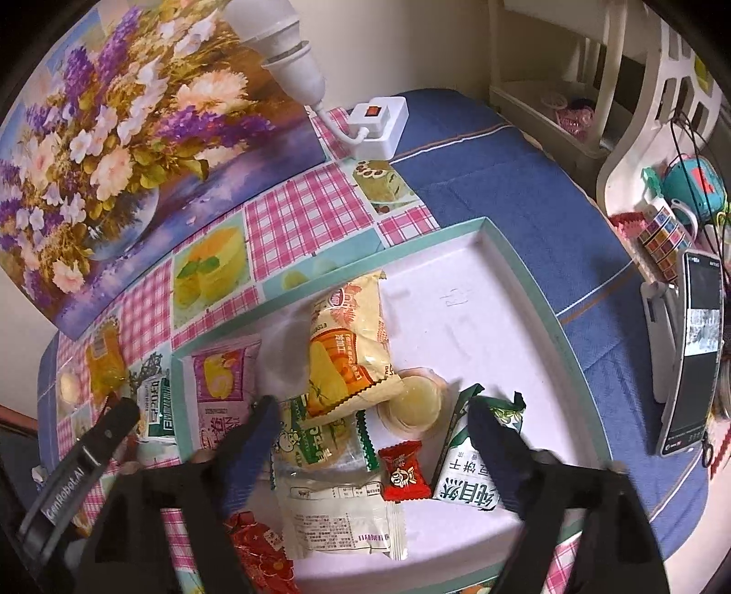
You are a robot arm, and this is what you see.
Operator: Say the depth of the point at x=611, y=326. Measure in inches.
Robot: 6.6
Operator: Is the point at x=303, y=496 farther from the camera than the point at x=529, y=147, or is it the other way around?
Robot: point at x=529, y=147
Operator: Is it the case that the point at x=446, y=181 is closer to the camera than the point at x=309, y=533? (yes/no)
Robot: no
Operator: Quick one: depth of the point at x=213, y=409 in inches?
Robot: 6.5
